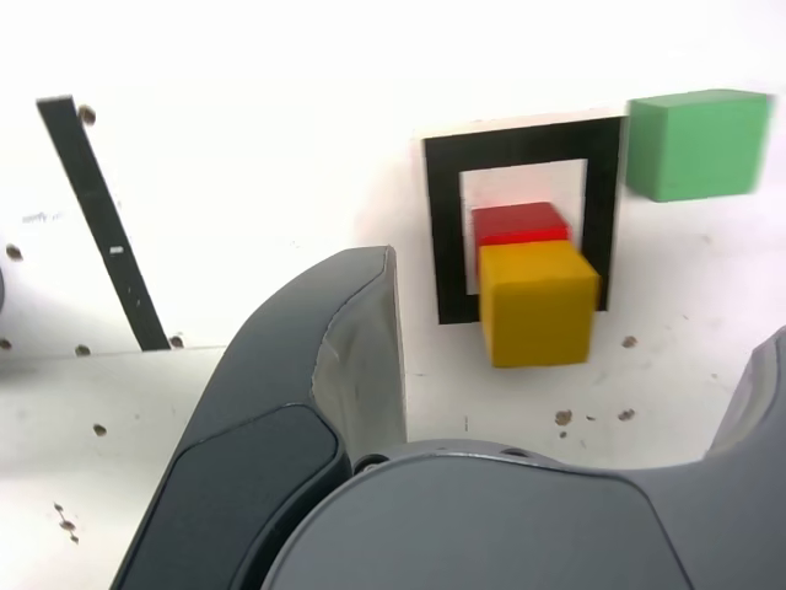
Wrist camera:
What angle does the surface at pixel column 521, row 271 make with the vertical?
About 2°
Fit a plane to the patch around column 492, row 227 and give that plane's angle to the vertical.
About 2°
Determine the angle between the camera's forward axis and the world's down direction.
About 26°
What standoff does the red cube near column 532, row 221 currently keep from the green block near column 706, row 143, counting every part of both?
About 4 centimeters
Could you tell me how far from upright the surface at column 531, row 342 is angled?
About 88°
